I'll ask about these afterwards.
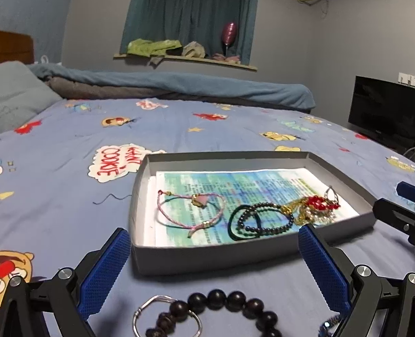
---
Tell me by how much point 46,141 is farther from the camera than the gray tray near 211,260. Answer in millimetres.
220
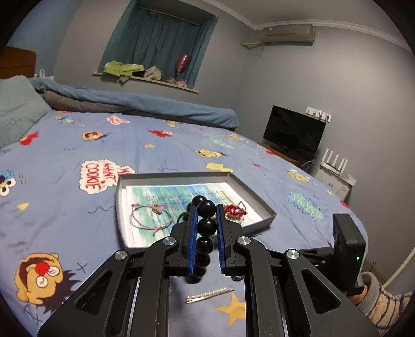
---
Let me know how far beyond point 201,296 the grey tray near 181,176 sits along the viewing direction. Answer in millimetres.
225
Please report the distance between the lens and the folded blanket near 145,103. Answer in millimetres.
1021
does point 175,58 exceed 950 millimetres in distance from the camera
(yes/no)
Yes
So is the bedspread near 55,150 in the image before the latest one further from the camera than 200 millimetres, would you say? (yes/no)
Yes
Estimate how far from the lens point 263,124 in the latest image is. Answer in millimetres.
2061
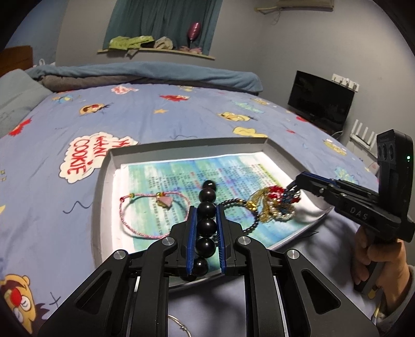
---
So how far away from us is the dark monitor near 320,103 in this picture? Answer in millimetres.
1172
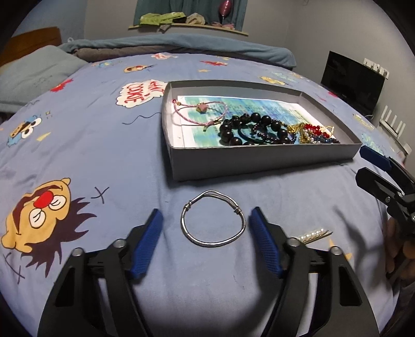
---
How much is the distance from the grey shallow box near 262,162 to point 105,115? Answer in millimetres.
226
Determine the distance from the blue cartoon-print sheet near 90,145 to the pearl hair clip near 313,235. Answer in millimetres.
244
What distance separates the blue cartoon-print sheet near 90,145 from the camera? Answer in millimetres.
152
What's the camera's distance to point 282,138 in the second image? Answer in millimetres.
1649
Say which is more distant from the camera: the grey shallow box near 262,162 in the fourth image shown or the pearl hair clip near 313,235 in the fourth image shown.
grey shallow box
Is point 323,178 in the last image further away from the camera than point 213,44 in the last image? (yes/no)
No
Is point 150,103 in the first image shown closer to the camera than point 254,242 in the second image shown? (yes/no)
No
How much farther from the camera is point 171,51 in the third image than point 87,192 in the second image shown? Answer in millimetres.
1339
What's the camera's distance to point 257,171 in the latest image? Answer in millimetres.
148
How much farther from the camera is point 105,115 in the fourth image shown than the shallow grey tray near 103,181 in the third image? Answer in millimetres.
34
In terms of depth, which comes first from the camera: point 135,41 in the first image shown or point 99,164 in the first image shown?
point 99,164 in the first image shown
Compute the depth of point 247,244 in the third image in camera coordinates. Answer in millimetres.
74
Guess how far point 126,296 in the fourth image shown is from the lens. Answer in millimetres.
40
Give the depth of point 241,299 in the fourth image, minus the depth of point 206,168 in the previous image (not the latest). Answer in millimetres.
-180
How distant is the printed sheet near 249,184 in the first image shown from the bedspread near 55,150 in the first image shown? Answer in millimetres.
384
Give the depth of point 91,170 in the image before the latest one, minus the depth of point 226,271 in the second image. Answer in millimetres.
128
